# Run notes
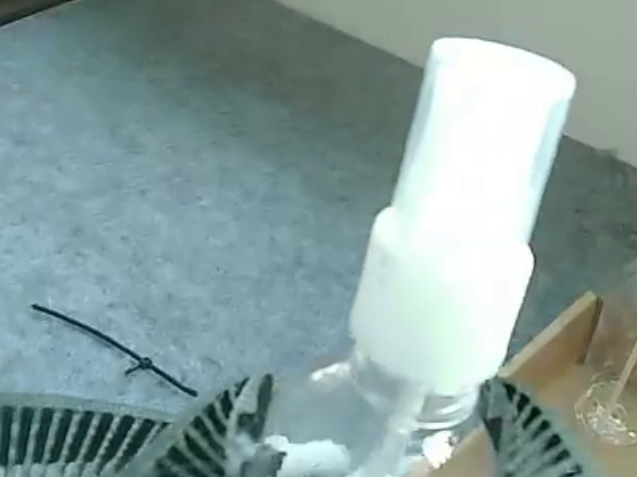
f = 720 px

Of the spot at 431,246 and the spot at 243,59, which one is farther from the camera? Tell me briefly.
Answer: It's the spot at 243,59.
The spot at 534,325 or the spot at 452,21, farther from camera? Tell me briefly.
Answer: The spot at 452,21 lies farther out.
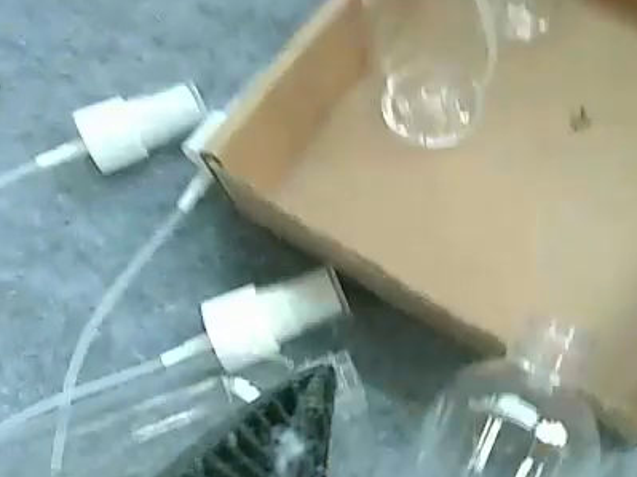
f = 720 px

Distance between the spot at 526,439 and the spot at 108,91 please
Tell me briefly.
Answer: Just about 20.0 centimetres.
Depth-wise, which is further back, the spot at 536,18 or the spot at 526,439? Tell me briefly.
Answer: My answer is the spot at 536,18.
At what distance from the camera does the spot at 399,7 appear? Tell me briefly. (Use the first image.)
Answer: Somewhere near 54.6 centimetres.
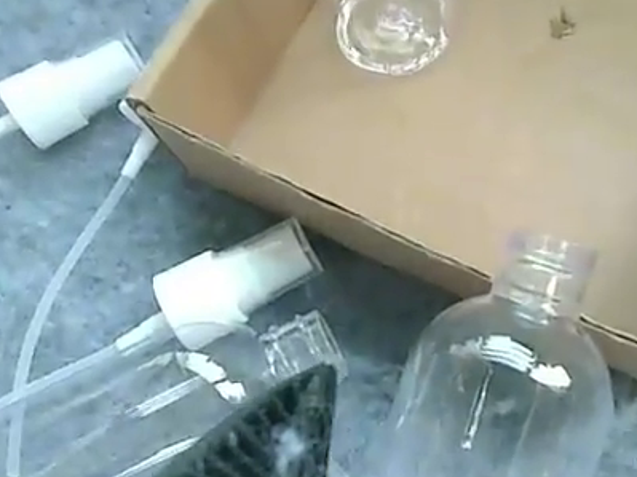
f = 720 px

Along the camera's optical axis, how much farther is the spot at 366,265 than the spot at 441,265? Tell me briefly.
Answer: 3.8 centimetres more distance.
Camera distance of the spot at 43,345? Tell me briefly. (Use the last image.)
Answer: 21.6 centimetres.
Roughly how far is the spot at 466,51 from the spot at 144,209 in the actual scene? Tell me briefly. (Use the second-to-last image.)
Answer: roughly 12.8 centimetres
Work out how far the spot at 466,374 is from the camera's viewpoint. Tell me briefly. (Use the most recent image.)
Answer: I'd say 13.6 centimetres.
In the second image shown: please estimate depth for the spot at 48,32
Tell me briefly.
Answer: Close to 29.5 centimetres.
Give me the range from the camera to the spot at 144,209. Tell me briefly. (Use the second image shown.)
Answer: 25.6 centimetres.
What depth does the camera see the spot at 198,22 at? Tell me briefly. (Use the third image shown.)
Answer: The spot at 198,22 sits about 19.4 centimetres away.
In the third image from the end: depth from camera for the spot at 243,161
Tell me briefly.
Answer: The depth is 47.9 centimetres.
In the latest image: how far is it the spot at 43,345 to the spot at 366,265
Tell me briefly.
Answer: I get 9.5 centimetres.
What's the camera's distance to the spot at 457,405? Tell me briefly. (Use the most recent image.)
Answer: Somewhere near 13.8 centimetres.
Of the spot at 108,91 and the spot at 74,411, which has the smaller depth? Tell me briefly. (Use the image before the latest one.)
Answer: The spot at 74,411 is the nearer one.
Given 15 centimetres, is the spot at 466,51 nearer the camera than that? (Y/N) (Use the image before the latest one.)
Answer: N.
